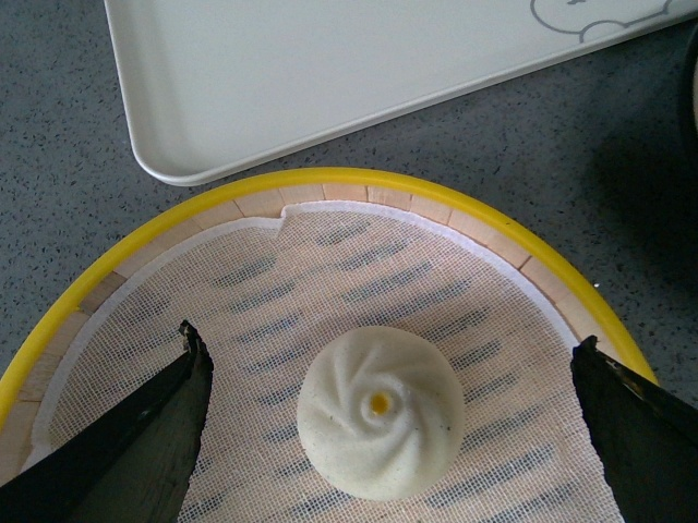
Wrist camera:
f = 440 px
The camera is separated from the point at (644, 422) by 7.8 centimetres.
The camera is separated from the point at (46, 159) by 25.8 centimetres.
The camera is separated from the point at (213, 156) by 24.0 centimetres.
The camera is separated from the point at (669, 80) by 23.3 centimetres.
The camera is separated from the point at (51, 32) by 29.8 centimetres.
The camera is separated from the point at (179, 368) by 8.7 centimetres.
